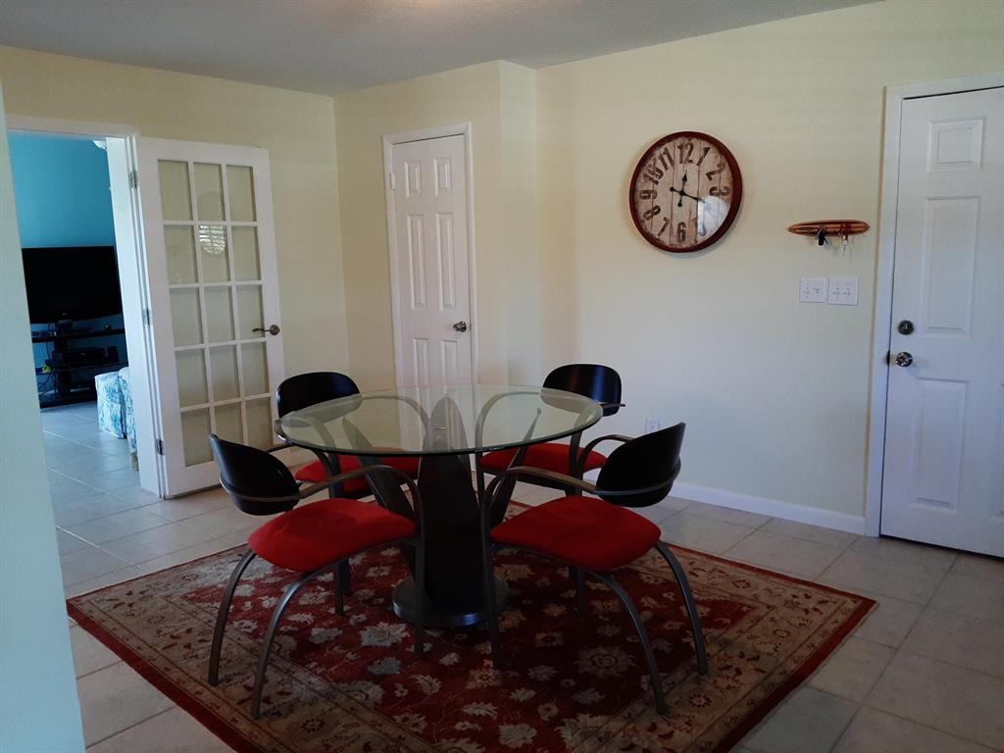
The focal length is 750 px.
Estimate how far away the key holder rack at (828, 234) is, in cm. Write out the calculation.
Edge pixels: (787, 230), (869, 230)
Physical span ≈ 37.5 cm
Span in the image = 869 - 787 = 82 px
Distance = focal length * physical span / span in the image = 750 * 37.5 / 82 = 343.0 cm
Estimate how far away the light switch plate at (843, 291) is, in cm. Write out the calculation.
Edge pixels: (827, 291), (858, 291)
Physical span ≈ 14.2 cm
Span in the image = 858 - 827 = 31 px
Distance = focal length * physical span / span in the image = 750 * 14.2 / 31 = 343.5 cm
